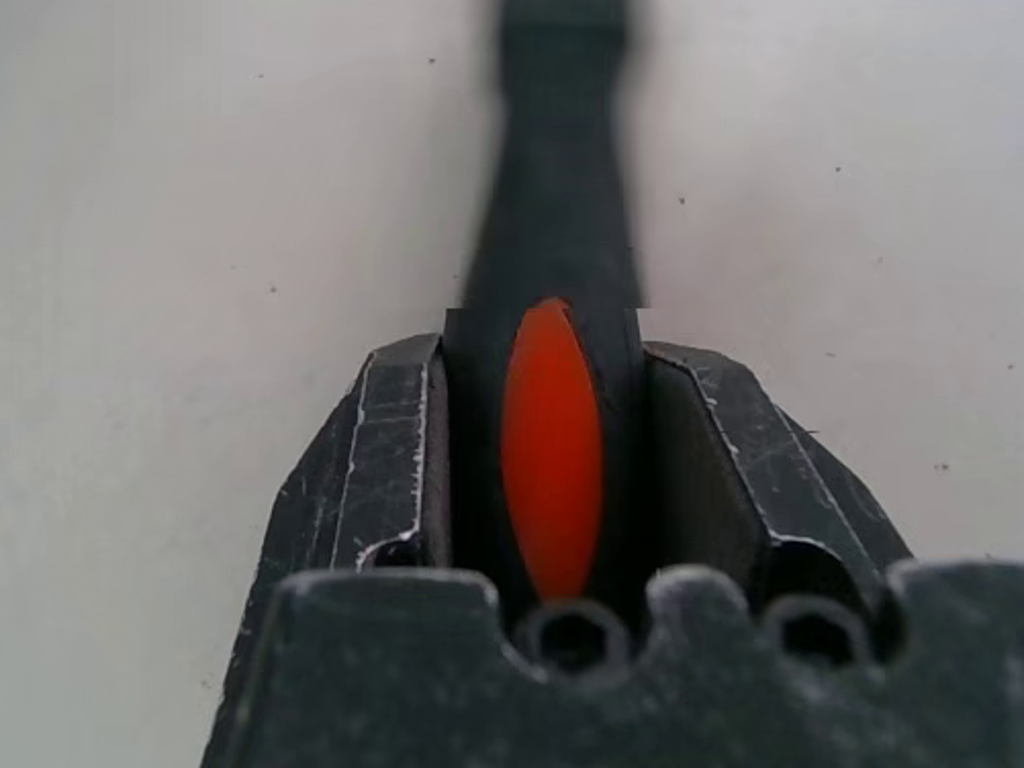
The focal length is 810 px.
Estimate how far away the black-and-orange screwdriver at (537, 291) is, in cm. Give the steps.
Actual span ≈ 2.1 cm
Endpoints: (465, 294), (638, 288)
Span in pixels = sqrt((638 - 465)^2 + (294 - 288)^2) = 173 px
Distance = focal length * actual span / span in pixels = 810 * 2.1 / 173 = 9.8 cm
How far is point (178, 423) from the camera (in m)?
0.103
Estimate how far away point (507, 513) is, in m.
0.086
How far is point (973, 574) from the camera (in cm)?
5.8
